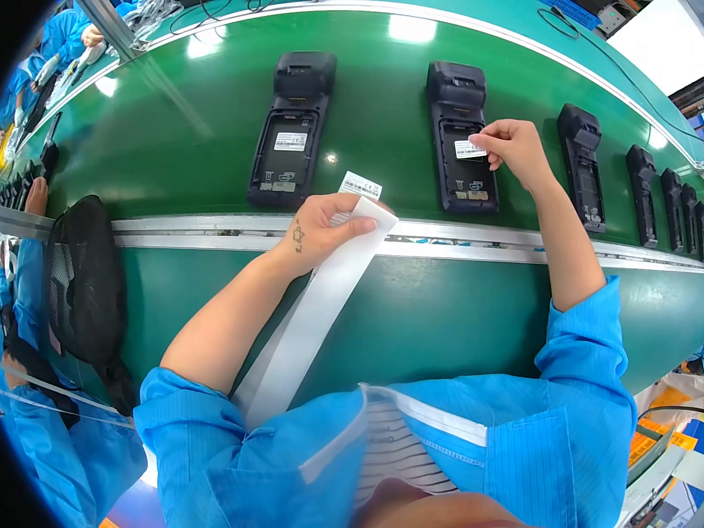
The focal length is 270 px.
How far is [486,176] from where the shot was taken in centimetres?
30.4

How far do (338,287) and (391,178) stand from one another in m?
0.151

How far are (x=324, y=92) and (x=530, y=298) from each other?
387 millimetres

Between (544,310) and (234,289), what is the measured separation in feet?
1.274

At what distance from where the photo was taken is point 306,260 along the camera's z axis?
257 mm

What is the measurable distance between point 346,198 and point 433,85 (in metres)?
0.213

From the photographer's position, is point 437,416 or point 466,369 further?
point 466,369

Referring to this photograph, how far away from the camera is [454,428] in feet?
0.564

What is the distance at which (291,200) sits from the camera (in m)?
0.302

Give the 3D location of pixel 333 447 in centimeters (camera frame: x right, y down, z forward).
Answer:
(-1.7, 13.3, 16.5)

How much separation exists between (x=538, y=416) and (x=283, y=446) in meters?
0.216

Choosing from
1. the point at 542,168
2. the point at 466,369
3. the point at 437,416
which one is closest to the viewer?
the point at 437,416

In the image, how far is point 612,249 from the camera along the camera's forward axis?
31.6 cm

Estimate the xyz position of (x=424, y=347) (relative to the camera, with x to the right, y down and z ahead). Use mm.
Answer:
(86, 101, 307)

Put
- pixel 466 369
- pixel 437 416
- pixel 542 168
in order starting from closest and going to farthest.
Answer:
pixel 437 416
pixel 542 168
pixel 466 369

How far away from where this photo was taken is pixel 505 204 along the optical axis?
0.356 meters

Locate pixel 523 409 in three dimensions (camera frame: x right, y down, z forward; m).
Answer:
(0.143, 0.127, 0.173)

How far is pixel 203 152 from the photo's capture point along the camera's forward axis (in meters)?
0.898

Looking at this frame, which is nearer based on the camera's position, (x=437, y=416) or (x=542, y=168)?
(x=437, y=416)

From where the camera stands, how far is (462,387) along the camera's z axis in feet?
0.783

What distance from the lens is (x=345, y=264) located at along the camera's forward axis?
273 millimetres

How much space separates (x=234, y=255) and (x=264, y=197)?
162 mm
